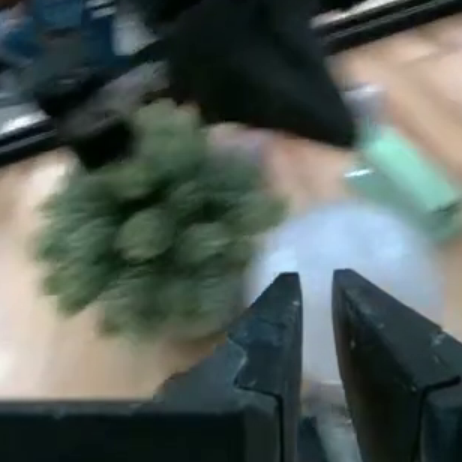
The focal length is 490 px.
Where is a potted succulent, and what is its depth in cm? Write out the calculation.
Location: (158, 216)
Endpoints: (98, 309), (232, 151)
Span in pixels = √((232 − 98)² + (309 − 151)²) = 207 px
Physical span ≈ 10.5 cm
Depth = focal length × physical span / span in pixels = 490 × 10.5 / 207 = 24.9 cm
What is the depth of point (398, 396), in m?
0.07
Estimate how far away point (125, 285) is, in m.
0.23
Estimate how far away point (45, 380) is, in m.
0.33
